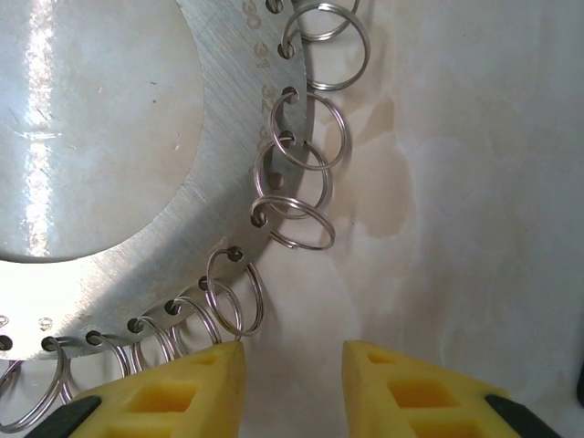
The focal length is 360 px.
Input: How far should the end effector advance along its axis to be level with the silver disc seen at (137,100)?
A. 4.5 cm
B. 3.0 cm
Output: B. 3.0 cm
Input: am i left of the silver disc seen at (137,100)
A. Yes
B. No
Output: B. No
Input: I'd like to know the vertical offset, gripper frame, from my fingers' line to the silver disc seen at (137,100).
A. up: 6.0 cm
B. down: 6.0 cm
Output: A. up: 6.0 cm
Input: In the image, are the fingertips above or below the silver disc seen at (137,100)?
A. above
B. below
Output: B. below
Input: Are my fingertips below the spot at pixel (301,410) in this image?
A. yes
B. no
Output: B. no
